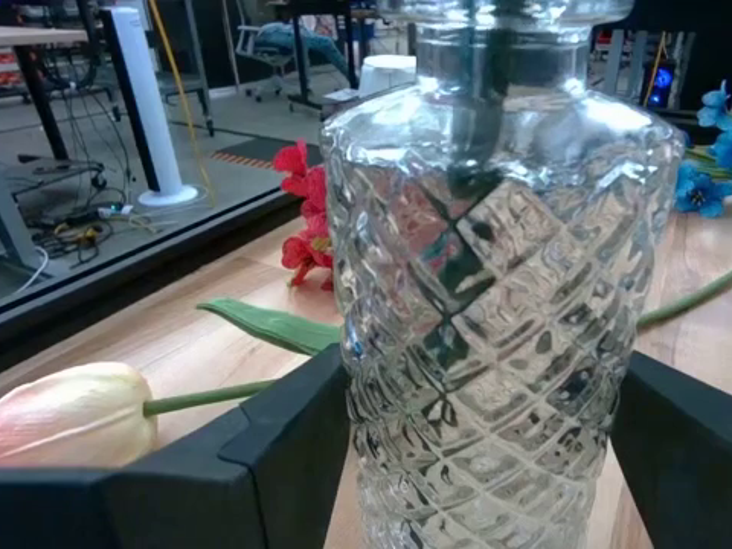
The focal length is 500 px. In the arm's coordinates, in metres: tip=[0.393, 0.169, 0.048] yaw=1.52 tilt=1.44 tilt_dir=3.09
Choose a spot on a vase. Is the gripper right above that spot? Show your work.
Vase: pixel (500, 173)
Spot straight below the gripper: (468, 535)
Error right in the picture: about -0.002 m
Error up in the picture: about -0.030 m (measured in the arm's xy plane; from this camera angle, the point appears above the landing spot)
Picture right, in the arm's axes = (cos(yaw), sin(yaw)) = (cos(1.52), sin(1.52)) = (0.051, 0.999)
Picture up, in the arm's axes = (-sin(yaw), cos(yaw)) = (-0.999, 0.051)
Move = error right * picture right + error up * picture up = -0.002 * (0.051, 0.999) + (-0.030) * (-0.999, 0.051) = (0.030, -0.004) m
New position = tip + move = (0.393, 0.169) + (0.030, -0.004) = (0.423, 0.165) m
Length of the move = sqrt(0.030^2 + (-0.004)^2) = 0.030 m
Lined up (within 0.02 m)? 0.030 >= 0.02, so no
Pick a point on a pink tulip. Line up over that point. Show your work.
Pink tulip: pixel (67, 421)
Spot straight below the gripper: (468, 535)
Error right in the picture: about -0.114 m
Error up in the picture: about 0.016 m
Picture right, in the arm's axes = (cos(yaw), sin(yaw)) = (cos(1.52), sin(1.52)) = (0.051, 0.999)
Picture up, in the arm's axes = (-sin(yaw), cos(yaw)) = (-0.999, 0.051)
Move = error right * picture right + error up * picture up = -0.114 * (0.051, 0.999) + 0.016 * (-0.999, 0.051) = (-0.022, -0.113) m
New position = tip + move = (0.393, 0.169) + (-0.022, -0.113) = (0.371, 0.056) m
Length of the move = sqrt((-0.022)^2 + (-0.113)^2) = 0.115 m
Lined up to begin with (within 0.02 m)? 0.115 >= 0.02, so no
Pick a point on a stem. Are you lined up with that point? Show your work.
Stem: pixel (186, 401)
Spot straight below the gripper: (468, 535)
Error right in the picture: about -0.091 m
Error up in the picture: about 0.035 m
Picture right, in the arm's axes = (cos(yaw), sin(yaw)) = (cos(1.52), sin(1.52)) = (0.051, 0.999)
Picture up, in the arm's axes = (-sin(yaw), cos(yaw)) = (-0.999, 0.051)
Move = error right * picture right + error up * picture up = -0.091 * (0.051, 0.999) + 0.035 * (-0.999, 0.051) = (-0.040, -0.089) m
New position = tip + move = (0.393, 0.169) + (-0.040, -0.089) = (0.353, 0.080) m
Length of the move = sqrt((-0.040)^2 + (-0.089)^2) = 0.098 m
Lined up (within 0.02 m)? 0.098 >= 0.02, so no
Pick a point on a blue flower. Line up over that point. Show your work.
Blue flower: pixel (700, 195)
Spot straight below the gripper: (468, 535)
Error right in the picture: about 0.175 m
Error up in the picture: about 0.241 m
Picture right, in the arm's axes = (cos(yaw), sin(yaw)) = (cos(1.52), sin(1.52)) = (0.051, 0.999)
Picture up, in the arm's axes = (-sin(yaw), cos(yaw)) = (-0.999, 0.051)
Move = error right * picture right + error up * picture up = 0.175 * (0.051, 0.999) + 0.241 * (-0.999, 0.051) = (-0.232, 0.187) m
New position = tip + move = (0.393, 0.169) + (-0.232, 0.187) = (0.161, 0.356) m
Length of the move = sqrt((-0.232)^2 + 0.187^2) = 0.298 m
Lined up to begin with (within 0.02 m)? 0.298 >= 0.02, so no
